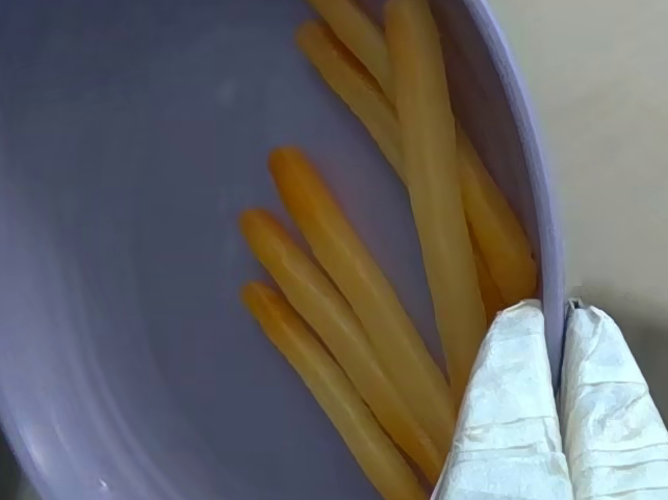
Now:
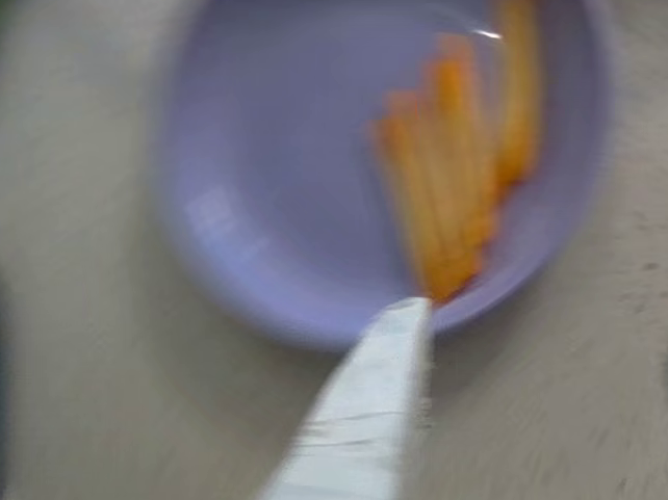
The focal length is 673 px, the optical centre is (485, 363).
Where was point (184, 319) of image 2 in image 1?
out of view
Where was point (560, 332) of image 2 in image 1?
out of view
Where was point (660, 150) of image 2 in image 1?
out of view
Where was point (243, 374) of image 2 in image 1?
out of view
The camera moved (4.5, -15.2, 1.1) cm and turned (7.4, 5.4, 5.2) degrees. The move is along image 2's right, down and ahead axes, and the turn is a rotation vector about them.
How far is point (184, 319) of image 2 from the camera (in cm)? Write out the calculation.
In image 1: out of view, so can't triangulate
Depth by eye ~ 31.2 cm
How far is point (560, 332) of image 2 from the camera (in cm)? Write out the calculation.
In image 1: out of view, so can't triangulate
Depth by eye ~ 28.1 cm
